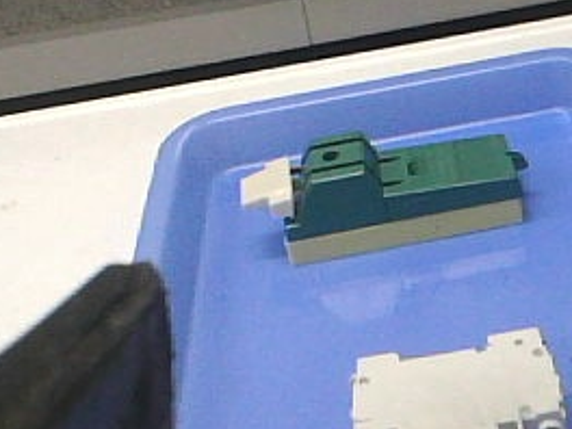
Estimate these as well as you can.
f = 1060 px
[INFO] camera range to pixel (427,417): 0.40m
[INFO] camera range to the blue tray at (196,258): 0.56m
[INFO] camera range to pixel (241,230): 0.58m
[INFO] camera range to pixel (230,204): 0.60m
[INFO] camera range to pixel (198,358): 0.51m
[INFO] camera range to pixel (7,111): 0.77m
[INFO] estimated depth of pixel (473,423): 0.39m
